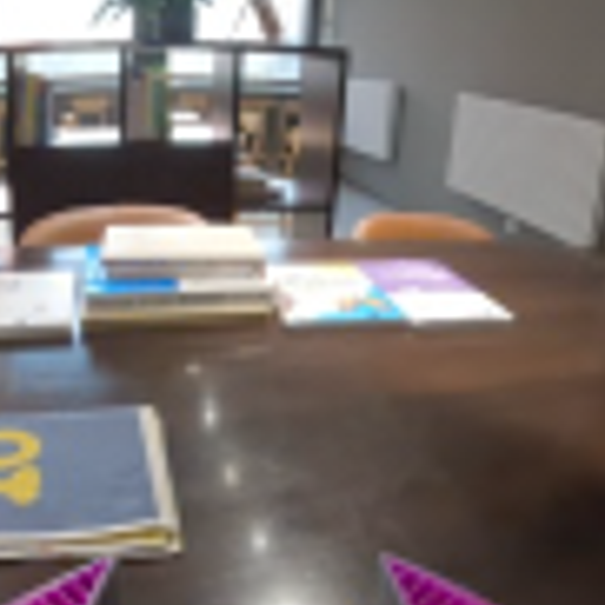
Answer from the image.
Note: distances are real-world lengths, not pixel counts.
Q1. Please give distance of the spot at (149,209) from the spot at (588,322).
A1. 906 millimetres

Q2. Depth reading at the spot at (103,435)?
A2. 504 millimetres

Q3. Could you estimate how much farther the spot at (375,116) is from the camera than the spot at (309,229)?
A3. 2778 millimetres

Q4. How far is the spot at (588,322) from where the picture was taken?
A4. 943 millimetres

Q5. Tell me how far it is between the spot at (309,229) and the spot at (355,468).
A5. 1831 millimetres

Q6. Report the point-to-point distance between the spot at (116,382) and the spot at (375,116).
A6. 4883 millimetres

